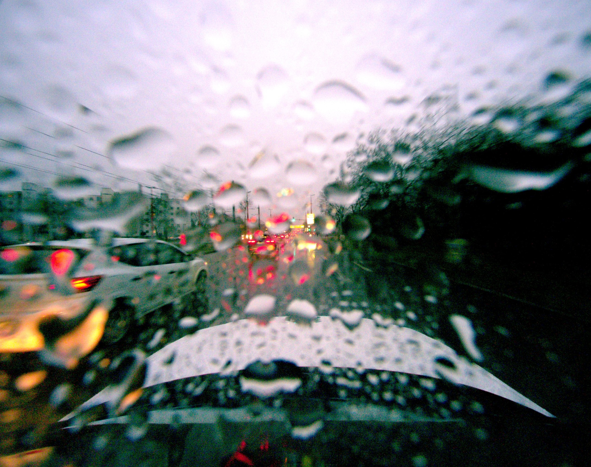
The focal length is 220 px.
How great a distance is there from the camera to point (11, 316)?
2.01 m

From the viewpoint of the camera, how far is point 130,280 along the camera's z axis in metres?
3.28

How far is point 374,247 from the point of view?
19.9 m

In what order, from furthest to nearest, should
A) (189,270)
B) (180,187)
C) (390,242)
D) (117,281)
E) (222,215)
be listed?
(222,215) → (390,242) → (180,187) → (189,270) → (117,281)

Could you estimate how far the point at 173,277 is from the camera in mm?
4366

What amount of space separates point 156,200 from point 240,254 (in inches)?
248

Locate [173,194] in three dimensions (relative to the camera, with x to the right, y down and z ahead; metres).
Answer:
(-8.02, -2.39, 14.09)

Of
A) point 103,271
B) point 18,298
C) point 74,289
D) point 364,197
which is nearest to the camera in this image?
point 18,298

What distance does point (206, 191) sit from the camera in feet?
70.7

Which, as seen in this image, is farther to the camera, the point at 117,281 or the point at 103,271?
the point at 117,281

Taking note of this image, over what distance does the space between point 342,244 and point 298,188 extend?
1612 inches

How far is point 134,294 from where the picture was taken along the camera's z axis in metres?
3.33

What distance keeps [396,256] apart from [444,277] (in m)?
5.24

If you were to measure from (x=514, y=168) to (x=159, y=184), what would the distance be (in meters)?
19.3

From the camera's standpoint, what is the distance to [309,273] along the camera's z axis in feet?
212

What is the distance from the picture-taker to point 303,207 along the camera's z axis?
65.2 meters

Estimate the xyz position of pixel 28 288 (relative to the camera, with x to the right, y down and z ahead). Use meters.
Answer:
(-2.64, 0.54, 2.15)

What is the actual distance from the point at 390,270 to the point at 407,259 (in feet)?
8.63

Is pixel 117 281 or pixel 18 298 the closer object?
pixel 18 298

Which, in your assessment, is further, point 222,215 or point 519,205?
point 222,215

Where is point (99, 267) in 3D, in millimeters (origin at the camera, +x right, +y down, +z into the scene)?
(-2492, 432, 2759)

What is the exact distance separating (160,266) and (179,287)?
70 cm

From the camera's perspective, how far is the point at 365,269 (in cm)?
947
